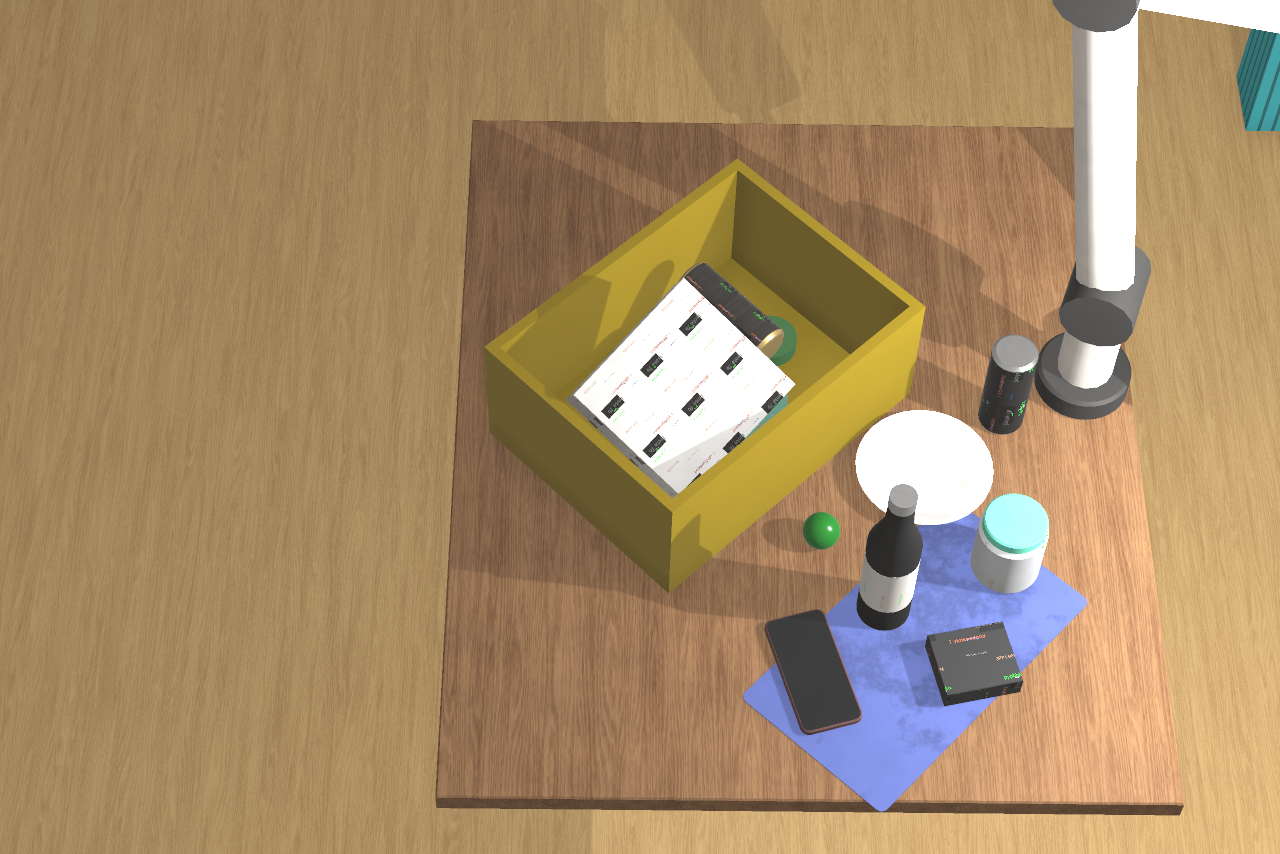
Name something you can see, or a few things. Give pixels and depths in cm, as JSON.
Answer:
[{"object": "plate", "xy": [926, 464], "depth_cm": 292.2}, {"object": "box", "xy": [973, 663], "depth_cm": 275.0}]

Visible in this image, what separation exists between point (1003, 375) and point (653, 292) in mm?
432

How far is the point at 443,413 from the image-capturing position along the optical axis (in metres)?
4.102

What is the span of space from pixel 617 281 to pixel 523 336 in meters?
0.149

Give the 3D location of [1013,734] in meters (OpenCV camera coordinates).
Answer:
(0.405, 0.334, 2.732)

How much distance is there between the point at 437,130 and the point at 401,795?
4.235 feet

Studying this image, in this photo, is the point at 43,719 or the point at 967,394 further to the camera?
the point at 43,719

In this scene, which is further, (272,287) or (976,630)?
(272,287)

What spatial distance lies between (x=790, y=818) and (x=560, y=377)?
102.8 centimetres

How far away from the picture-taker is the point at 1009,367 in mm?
2844

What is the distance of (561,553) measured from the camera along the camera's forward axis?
285.3 cm

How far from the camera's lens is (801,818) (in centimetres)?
370.5

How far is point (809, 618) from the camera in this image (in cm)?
279.9

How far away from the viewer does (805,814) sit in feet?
12.167

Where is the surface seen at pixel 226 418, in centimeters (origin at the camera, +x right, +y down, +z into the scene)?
(-67.2, -1.4, 409.1)

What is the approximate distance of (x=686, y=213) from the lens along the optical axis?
2.929 m

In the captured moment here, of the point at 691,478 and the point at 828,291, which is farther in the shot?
the point at 828,291

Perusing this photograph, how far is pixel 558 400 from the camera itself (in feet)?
9.071
